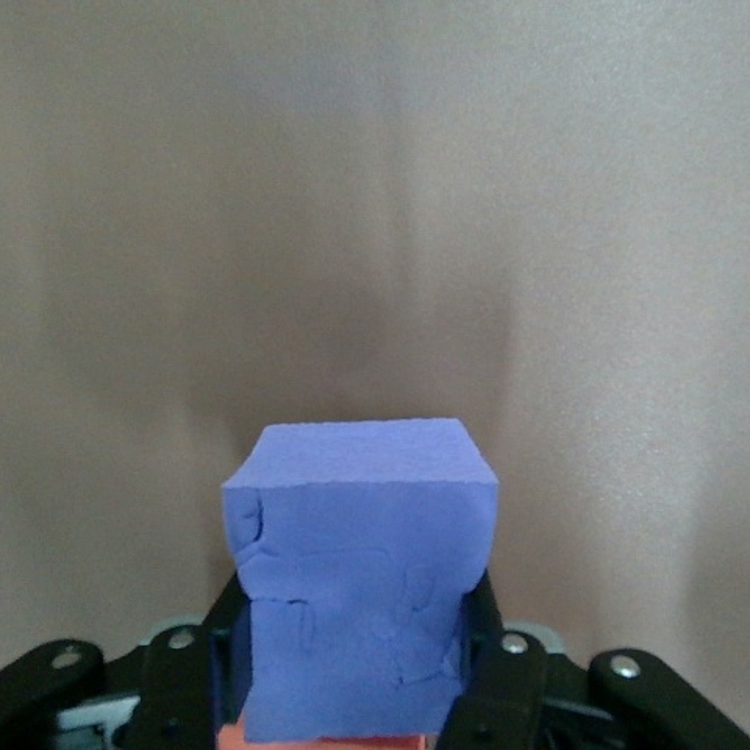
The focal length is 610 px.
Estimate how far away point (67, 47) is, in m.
0.17
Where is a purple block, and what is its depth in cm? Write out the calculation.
Pixel: (360, 522)
Opposite edges: (243, 584), (481, 574)
Size in the image = sqrt((481 - 243)**2 + (584 - 574)**2) = 238 px
Real size ~ 5.3 cm
Distance = focal length * real size / size in the image = 610 * 5.3 / 238 = 13.6 cm
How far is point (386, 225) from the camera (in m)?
0.18
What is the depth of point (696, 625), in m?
0.20
